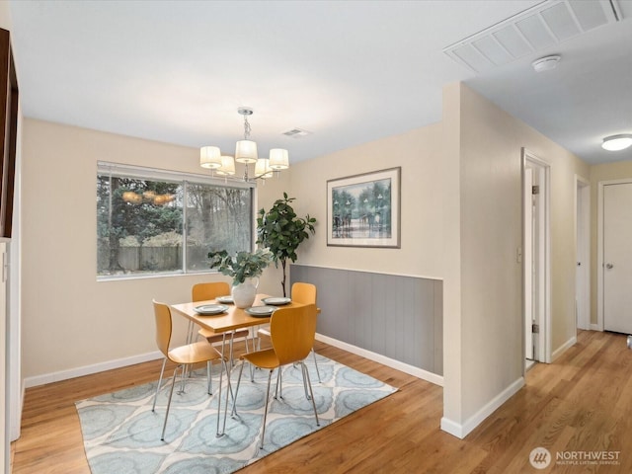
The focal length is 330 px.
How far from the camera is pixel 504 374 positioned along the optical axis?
8.88 feet

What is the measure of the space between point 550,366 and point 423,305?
1.53m

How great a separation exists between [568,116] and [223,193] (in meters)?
3.67

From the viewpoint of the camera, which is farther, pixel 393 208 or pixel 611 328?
pixel 611 328

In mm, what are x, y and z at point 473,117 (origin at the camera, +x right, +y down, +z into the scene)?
(1118, -852, 2354)

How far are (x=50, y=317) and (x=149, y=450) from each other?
1.80m

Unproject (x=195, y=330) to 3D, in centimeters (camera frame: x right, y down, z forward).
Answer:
(-141, 109, 388)

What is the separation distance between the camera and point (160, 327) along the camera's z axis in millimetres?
2309

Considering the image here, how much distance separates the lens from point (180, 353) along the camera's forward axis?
2.47 meters

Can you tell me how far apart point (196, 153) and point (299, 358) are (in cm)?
278

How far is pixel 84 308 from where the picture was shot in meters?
3.21

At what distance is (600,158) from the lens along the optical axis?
14.0 ft

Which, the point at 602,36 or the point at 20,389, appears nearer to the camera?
the point at 602,36

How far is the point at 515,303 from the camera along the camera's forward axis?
2.87 metres

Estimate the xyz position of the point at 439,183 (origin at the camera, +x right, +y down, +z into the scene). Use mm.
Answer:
(1150, -499, 3076)

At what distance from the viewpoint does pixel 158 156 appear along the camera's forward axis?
366 cm

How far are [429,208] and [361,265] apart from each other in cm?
103

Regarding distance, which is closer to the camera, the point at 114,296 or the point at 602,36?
the point at 602,36

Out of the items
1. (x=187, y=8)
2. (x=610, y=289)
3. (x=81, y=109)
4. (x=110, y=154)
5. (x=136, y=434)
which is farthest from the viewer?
(x=610, y=289)

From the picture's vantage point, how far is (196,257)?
401 cm

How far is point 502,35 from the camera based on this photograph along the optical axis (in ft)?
5.62

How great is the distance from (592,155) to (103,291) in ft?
19.2

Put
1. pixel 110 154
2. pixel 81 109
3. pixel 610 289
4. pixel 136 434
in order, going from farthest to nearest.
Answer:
pixel 610 289 > pixel 110 154 > pixel 81 109 > pixel 136 434
